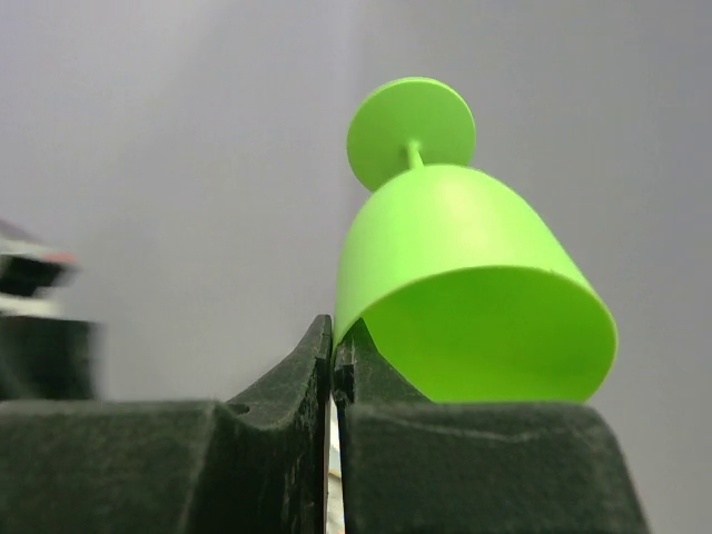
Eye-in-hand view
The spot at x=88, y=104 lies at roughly 61.8 cm from the camera.
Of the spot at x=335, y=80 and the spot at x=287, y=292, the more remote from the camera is the spot at x=287, y=292.
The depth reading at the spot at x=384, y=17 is 70.8 cm.
